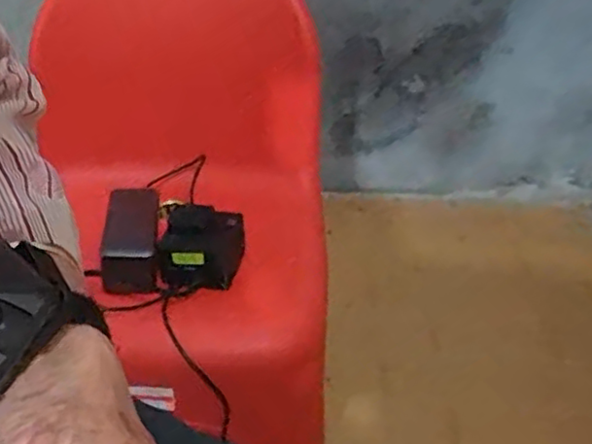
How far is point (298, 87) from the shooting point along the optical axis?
724 mm

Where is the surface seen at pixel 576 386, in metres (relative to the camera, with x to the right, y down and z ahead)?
(0.372, 0.229, 1.005)

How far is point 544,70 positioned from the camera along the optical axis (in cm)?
115.6

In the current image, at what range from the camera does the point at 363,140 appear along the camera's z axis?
121.2cm

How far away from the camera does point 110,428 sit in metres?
0.193

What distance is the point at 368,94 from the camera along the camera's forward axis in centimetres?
117.4

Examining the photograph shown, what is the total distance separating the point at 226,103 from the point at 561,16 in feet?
1.862

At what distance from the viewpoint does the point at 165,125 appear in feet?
2.595

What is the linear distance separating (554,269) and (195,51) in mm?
743

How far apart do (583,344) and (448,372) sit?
7.47 inches

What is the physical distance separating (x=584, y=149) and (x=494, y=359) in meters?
0.419

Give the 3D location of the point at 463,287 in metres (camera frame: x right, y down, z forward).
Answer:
(0.250, 0.106, 1.123)

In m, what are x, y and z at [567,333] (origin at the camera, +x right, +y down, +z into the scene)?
(0.377, 0.166, 1.061)

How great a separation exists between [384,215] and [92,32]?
2.083ft

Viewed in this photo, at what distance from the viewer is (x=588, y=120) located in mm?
1201

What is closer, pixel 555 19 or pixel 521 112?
pixel 555 19

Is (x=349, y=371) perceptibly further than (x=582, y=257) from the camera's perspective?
No

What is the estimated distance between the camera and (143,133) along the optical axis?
0.796 m

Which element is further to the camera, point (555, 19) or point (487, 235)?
point (487, 235)

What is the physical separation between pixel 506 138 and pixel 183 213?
2.514ft

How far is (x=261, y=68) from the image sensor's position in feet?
2.412
